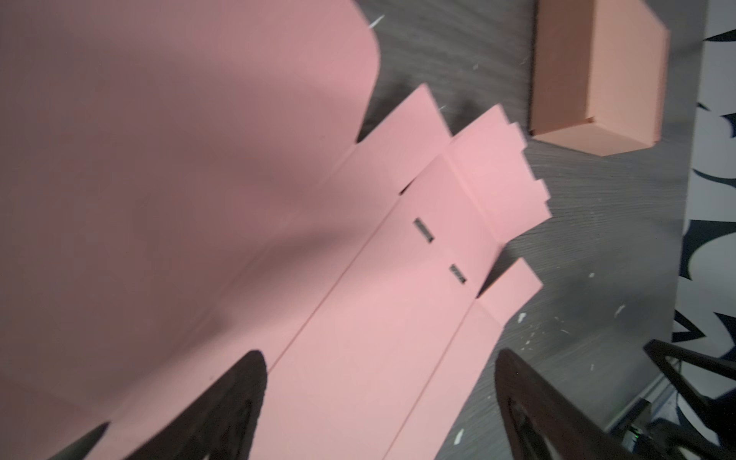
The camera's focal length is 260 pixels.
how far ahead of the gripper tips is the folded orange box at (597,76) along its axis
Report lengths in millimeters. Answer in a sentence. Answer: Looking down the gripper's axis, the fingertips are behind the folded orange box at (597,76) by 138 mm.
The folded orange box at (597,76), left of the hand or right of it? Answer in a sentence. Answer: The side of the gripper that the folded orange box at (597,76) is on is the right.
In the eye-in-hand camera, how far vertically is the folded orange box at (597,76) from the gripper's approach line in millimeters? Answer in a sentence. Answer: In the gripper's frame, the folded orange box at (597,76) sits relative to its pointing line, up or down, at 91 mm up.
How far away is the flat pink cut-out sheet at (358,318) from the hand's fingertips in millimeters? Answer in a sentence. Answer: Distance from the claw tips to the flat pink cut-out sheet at (358,318) is estimated at 54 mm.
